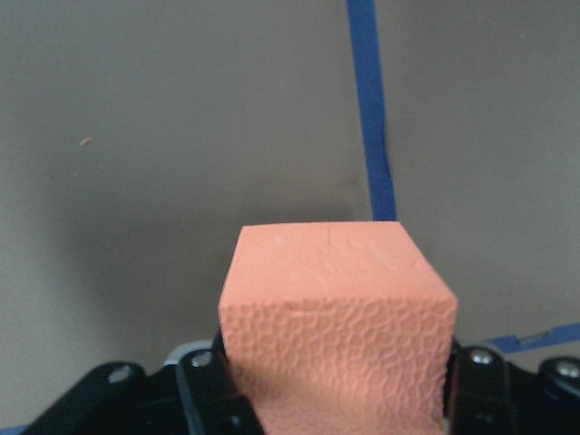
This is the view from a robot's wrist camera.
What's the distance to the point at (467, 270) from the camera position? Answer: About 17.1 cm
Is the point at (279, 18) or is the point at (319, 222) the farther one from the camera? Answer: The point at (319, 222)
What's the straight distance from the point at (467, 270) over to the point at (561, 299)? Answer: About 4.4 cm
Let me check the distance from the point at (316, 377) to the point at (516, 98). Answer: About 11.9 cm
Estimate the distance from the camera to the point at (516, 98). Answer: About 15.1 cm
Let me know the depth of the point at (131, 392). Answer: About 9.5 cm
